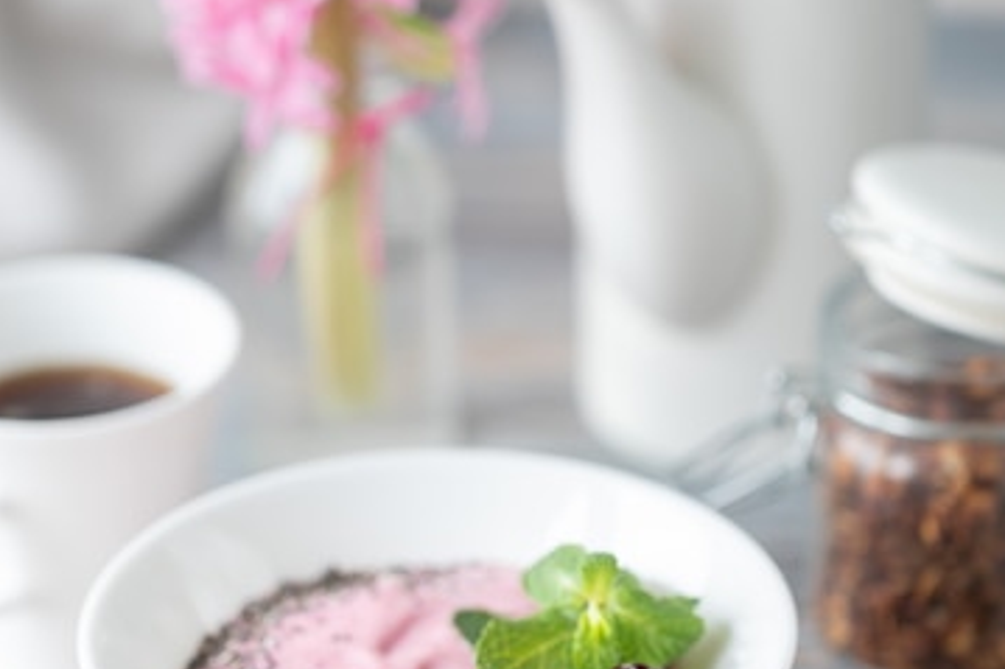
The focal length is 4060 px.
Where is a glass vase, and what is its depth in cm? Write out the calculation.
Location: (342, 295)
Endpoints: (323, 135), (348, 449)
Apparent size = √((348 − 323)² + (449 − 135)²) = 315 px
Physical size ≈ 7.7 cm
Depth = focal length × physical size ÷ apparent size = 4060 × 7.7 ÷ 315 = 99.2 cm
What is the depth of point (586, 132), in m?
0.942
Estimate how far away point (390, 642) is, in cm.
82.3
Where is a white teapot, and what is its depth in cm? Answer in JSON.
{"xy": [737, 46], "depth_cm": 94.1}
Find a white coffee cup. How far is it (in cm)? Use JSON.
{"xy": [57, 468], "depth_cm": 87.6}
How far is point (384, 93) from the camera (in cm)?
97.3
